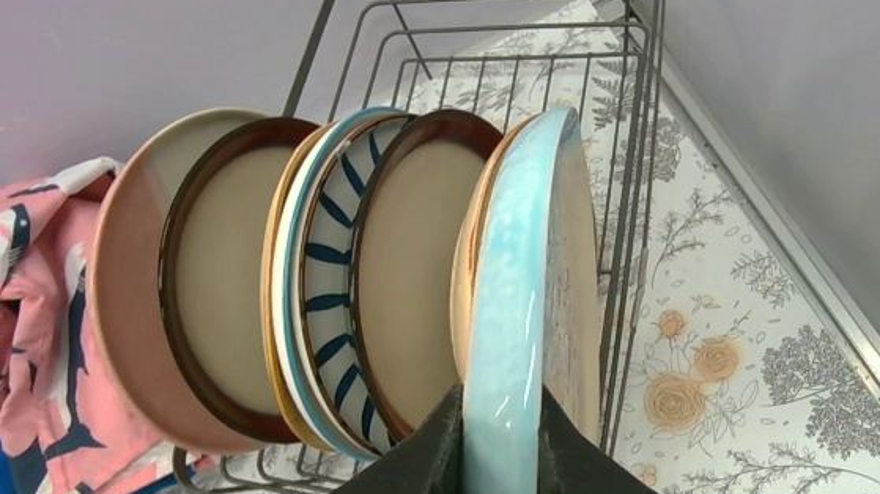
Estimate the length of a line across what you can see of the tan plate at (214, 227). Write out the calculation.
Physical span ~ 16.4 cm
Edges: (223, 420), (242, 126)
Apparent span = sqrt((242 - 223)**2 + (420 - 126)**2) = 295 px
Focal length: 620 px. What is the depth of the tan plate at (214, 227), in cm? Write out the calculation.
Distance from the camera = focal length * physical span / apparent span = 620 * 16.4 / 295 = 34.5 cm
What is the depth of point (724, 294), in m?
0.43
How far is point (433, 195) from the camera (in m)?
0.33
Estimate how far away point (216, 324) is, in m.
0.33
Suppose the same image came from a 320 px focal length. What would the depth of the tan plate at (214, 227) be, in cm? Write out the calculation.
Distance from the camera = focal length * physical span / apparent span = 320 * 16.4 / 295 = 17.8 cm
